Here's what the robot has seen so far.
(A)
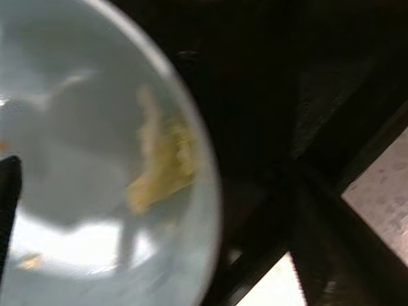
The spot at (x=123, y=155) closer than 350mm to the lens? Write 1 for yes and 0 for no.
1
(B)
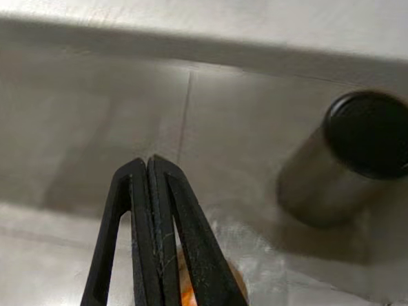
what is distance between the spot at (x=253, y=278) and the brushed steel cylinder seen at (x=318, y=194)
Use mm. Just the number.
327
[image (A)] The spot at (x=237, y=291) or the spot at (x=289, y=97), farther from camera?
spot at (x=237, y=291)
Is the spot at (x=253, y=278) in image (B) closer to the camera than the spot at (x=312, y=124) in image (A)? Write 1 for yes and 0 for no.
0
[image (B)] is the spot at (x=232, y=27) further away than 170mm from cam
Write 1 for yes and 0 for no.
1
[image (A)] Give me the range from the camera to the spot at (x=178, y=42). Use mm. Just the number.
149
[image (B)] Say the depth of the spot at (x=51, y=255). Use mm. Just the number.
1078
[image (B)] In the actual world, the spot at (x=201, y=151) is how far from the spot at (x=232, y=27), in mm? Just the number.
898
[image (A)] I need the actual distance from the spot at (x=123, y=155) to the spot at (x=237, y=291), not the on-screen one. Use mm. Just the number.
72
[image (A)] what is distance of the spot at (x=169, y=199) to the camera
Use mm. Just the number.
145
